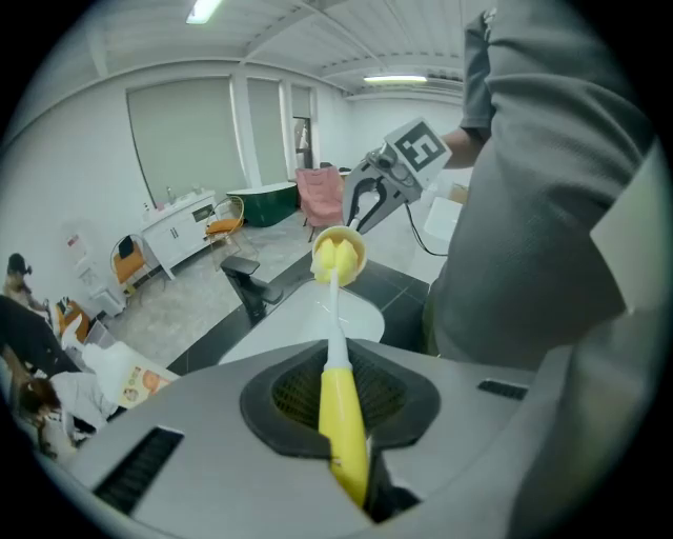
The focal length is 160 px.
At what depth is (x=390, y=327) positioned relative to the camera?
406 mm

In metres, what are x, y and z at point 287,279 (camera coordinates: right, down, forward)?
(-0.165, 0.053, 0.540)

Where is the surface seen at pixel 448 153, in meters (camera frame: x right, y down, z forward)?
(0.147, -0.144, 0.152)

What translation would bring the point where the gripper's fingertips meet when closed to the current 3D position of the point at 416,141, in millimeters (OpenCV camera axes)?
(100, -214, 52)

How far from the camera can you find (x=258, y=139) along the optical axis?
2263 millimetres

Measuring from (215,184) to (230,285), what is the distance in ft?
5.892

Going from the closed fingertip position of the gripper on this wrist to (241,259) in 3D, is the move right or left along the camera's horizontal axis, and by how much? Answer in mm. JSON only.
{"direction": "left", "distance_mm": 223}

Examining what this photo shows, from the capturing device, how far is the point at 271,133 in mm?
2415

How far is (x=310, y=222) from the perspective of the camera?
2070 millimetres

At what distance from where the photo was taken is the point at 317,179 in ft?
7.039

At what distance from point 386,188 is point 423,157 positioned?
7.1 cm

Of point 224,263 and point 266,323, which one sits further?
point 266,323

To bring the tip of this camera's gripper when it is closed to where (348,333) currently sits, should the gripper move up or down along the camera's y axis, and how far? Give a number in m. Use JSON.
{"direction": "down", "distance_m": 0.133}

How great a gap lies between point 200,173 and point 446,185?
4.753 metres

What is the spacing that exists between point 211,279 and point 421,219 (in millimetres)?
3522

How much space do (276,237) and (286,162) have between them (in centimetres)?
197.4

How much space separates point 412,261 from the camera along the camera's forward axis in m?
1.703

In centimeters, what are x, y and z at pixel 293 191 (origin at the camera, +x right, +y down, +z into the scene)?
(-72.7, -131.4, 263.9)

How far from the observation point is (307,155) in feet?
11.624

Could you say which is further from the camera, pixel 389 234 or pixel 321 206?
pixel 389 234

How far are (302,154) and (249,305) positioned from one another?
13.906 ft

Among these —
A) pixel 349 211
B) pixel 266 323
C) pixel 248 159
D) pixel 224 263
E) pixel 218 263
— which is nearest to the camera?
pixel 349 211

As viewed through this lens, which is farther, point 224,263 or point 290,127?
point 290,127

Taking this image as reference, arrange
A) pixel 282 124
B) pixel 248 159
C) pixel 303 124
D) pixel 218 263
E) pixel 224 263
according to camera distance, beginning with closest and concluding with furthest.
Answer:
pixel 224 263
pixel 218 263
pixel 248 159
pixel 282 124
pixel 303 124

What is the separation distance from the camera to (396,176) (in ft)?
0.665

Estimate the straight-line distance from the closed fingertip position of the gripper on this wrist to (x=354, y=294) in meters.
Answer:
0.391

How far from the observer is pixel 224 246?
2.026 m
